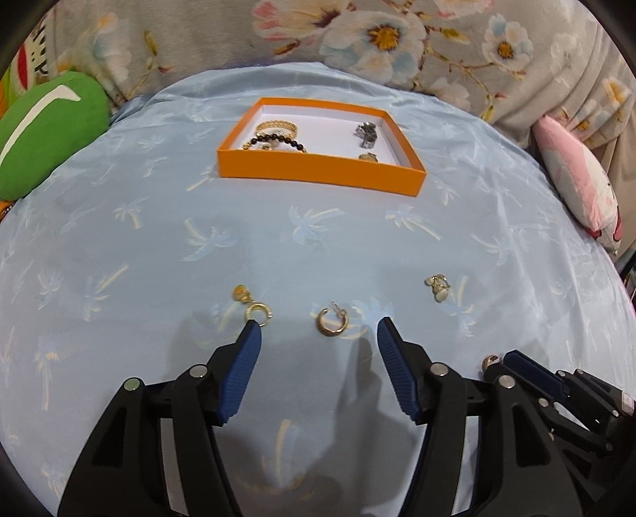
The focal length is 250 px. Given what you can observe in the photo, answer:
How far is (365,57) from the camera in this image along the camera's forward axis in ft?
1.214

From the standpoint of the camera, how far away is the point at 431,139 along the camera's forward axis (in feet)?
1.146

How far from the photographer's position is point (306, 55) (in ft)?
1.209

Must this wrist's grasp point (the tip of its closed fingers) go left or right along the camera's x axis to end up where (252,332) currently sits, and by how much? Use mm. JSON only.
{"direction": "left", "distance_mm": 29}

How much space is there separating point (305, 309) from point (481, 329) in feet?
0.419

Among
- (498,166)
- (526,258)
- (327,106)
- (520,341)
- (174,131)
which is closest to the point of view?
(520,341)

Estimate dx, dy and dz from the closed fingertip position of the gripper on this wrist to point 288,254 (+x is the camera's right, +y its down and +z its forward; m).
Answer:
(-0.020, -0.037, 0.039)

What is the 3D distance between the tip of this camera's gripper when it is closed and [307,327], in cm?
0.9

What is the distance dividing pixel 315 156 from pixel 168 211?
142 millimetres

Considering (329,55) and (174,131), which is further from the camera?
(329,55)

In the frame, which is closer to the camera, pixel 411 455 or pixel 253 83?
pixel 411 455

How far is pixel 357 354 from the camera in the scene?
0.420 feet

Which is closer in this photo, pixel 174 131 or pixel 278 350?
pixel 278 350

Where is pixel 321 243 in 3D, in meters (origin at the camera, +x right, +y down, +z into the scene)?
(0.003, -0.011, 0.180)

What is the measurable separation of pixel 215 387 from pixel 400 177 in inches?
8.95

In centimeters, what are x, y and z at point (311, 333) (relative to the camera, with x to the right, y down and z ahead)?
(-0.3, 4.3, 13.4)

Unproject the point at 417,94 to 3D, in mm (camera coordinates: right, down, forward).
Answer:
(233, -379, 440)

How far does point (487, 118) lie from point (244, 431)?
2.447 feet

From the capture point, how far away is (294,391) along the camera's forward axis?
0.111m

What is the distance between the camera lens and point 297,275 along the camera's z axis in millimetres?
159

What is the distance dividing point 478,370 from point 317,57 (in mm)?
558

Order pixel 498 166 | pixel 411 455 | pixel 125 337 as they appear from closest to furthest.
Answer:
1. pixel 411 455
2. pixel 125 337
3. pixel 498 166

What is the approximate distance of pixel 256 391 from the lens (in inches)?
4.26

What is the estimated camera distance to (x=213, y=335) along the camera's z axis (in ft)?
0.409

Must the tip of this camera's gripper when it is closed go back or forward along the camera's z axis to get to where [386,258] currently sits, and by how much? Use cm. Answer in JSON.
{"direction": "forward", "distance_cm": 4.7}

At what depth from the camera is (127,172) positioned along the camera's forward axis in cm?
22.4

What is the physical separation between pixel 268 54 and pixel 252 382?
1.764 ft
